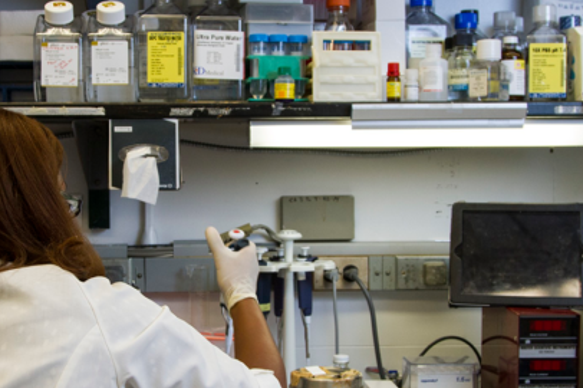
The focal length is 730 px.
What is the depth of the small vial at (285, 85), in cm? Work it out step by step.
Opposite edges: (284, 67), (284, 100)
True size ~ 7.1 cm
Size in pixels = 100 - 67 = 33 px
Distance from the camera = focal length * true size / size in pixels = 730 * 7.1 / 33 = 157.1 cm
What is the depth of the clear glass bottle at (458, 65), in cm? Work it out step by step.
Opposite edges: (463, 29), (455, 100)
True size ~ 16.1 cm
Size in pixels = sqrt((463 - 455)**2 + (100 - 29)**2) = 71 px
Distance from the camera = focal length * true size / size in pixels = 730 * 16.1 / 71 = 165.5 cm
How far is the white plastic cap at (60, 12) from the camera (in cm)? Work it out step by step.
Opposite edges: (44, 12), (73, 12)
True size ~ 6.2 cm
Size in pixels = 73 - 44 = 29 px
Distance from the camera = focal length * true size / size in pixels = 730 * 6.2 / 29 = 156.1 cm
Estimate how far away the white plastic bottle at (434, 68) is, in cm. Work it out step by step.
Opposite edges: (432, 43), (432, 101)
True size ~ 12.5 cm
Size in pixels = 101 - 43 = 58 px
Distance from the camera = focal length * true size / size in pixels = 730 * 12.5 / 58 = 157.3 cm
